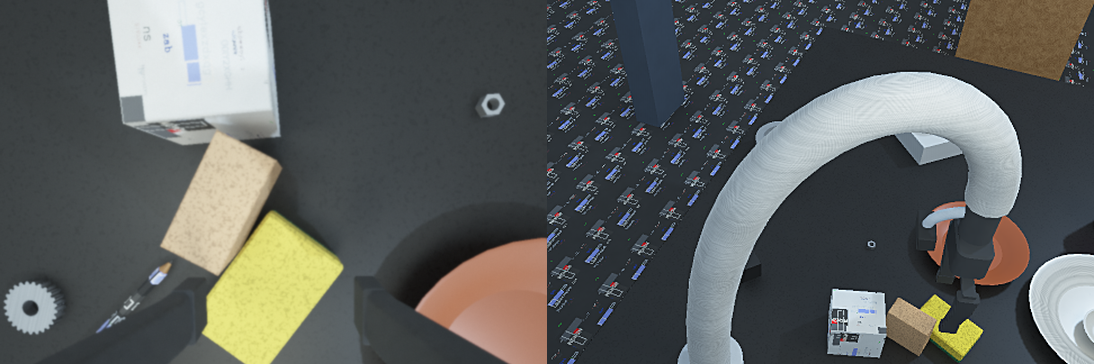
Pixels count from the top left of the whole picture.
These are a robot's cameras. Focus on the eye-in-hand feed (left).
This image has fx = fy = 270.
- What's the left-right and up-down distance between where the gripper is pointing and the plate?
- 6.2 inches right and 1.2 inches down
- wrist view, fingers at the nut, up or down?
- Up
- Measure how far the sponge at (269, 290) is from the gripper's fingertips.
- 1.3 inches
